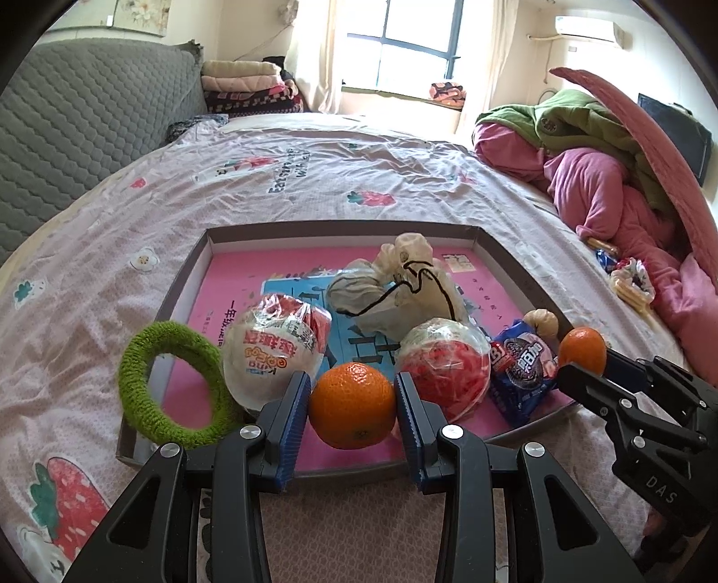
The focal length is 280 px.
Between the shallow grey tray @ (x=346, y=231) and the wrapped egg-shaped toy @ (x=274, y=348), which is at greater depth?
The shallow grey tray.

Depth-wise, the walnut @ (x=543, y=321) or the blue cookie packet @ (x=521, y=368): which comes first?
The blue cookie packet.

Determine the distance from point (x=273, y=115) to the blue cookie packet @ (x=521, y=368).
161.0 cm.

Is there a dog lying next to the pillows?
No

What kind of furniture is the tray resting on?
A bed with a patterned sheet

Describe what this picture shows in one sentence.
Black gripper jaws are around an orange in front of a shallow tray of assorted items, including a fuzzy green ring and wrapped packages, while another gripper at the right is by a second small orange fruit.

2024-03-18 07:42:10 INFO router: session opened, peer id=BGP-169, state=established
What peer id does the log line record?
The peer id is BGP-169.

